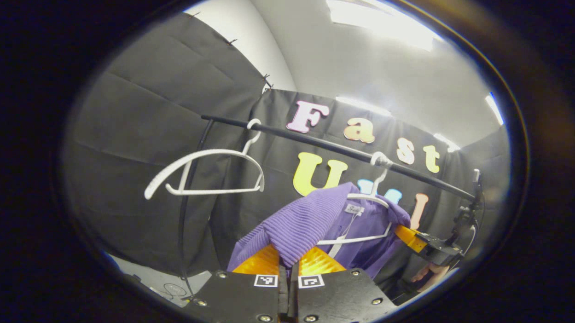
lens-to-purple ribbed garment seen at (308, 222) distance: 119 mm
lens-to-point (315, 83) distance: 2354 mm
lens-to-black rail seen at (336, 148) distance: 269 mm
lens-to-point (186, 83) distance: 571 mm
lens-to-point (264, 166) distance: 958 mm
lens-to-point (335, 61) distance: 1589 mm
camera range to point (325, 210): 136 mm
